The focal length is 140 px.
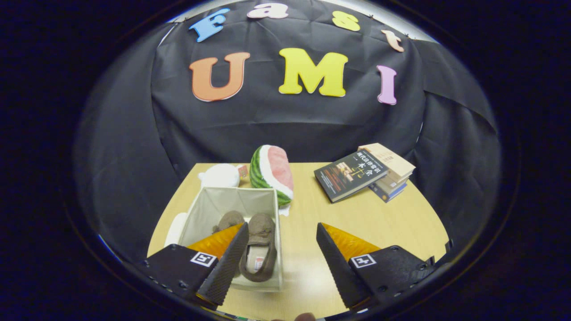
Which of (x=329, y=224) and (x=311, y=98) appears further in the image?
(x=311, y=98)

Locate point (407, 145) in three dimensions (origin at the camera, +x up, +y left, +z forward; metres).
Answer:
(0.163, -0.952, 0.863)

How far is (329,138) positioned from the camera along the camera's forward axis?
792mm

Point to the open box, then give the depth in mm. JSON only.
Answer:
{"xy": [209, 209], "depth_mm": 326}

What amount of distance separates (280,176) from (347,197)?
0.287 metres

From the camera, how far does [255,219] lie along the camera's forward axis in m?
0.367

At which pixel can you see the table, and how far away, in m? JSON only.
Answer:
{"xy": [370, 218], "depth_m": 0.411}

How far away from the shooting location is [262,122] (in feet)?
2.319

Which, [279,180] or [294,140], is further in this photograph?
[294,140]

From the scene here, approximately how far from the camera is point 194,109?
1.949 ft

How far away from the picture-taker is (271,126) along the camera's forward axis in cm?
72.4

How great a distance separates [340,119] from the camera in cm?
73.6

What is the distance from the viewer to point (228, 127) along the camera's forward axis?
690 mm

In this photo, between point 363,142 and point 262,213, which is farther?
point 363,142

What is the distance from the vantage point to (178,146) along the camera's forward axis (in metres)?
0.671

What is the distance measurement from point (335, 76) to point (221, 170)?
0.745 metres

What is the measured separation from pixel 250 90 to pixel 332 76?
429 millimetres

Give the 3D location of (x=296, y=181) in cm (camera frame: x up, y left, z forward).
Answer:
(-9.1, -2.9, 61.1)

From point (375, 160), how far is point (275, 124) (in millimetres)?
521
